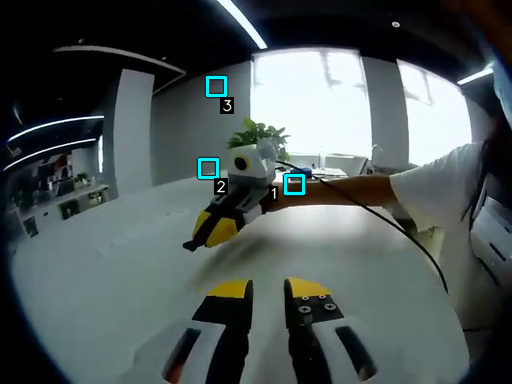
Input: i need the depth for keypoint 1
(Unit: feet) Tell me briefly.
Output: Maybe 1.0 feet.
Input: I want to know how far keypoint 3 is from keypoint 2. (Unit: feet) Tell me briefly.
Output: approx 4.9 feet
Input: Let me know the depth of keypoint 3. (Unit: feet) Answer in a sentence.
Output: That's 7.8 feet.
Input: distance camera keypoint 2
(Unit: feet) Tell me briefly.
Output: 9.2 feet, roughly.
